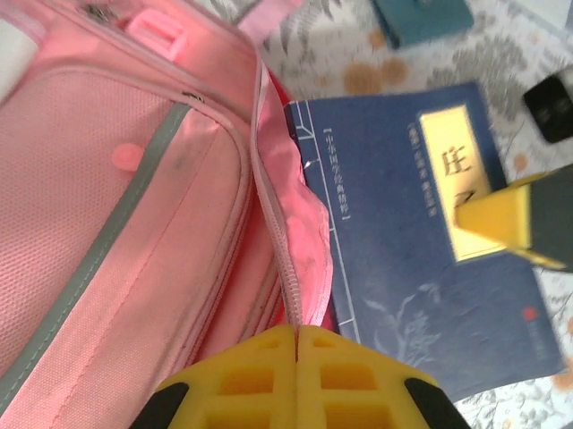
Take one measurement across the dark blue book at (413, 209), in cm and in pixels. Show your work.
Real span ~ 18.3 cm
Opposite edges: (383, 95), (464, 396)
Span in the image = sqrt((464 - 383)**2 + (396 - 95)**2) = 312 px
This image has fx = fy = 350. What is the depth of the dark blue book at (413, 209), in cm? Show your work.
Distance = focal length * real span / span in the image = 350 * 18.3 / 312 = 20.5 cm
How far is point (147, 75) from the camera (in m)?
0.198
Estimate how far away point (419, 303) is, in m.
0.199
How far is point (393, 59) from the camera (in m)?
0.374
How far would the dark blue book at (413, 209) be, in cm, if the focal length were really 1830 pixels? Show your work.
Distance = focal length * real span / span in the image = 1830 * 18.3 / 312 = 107.3 cm
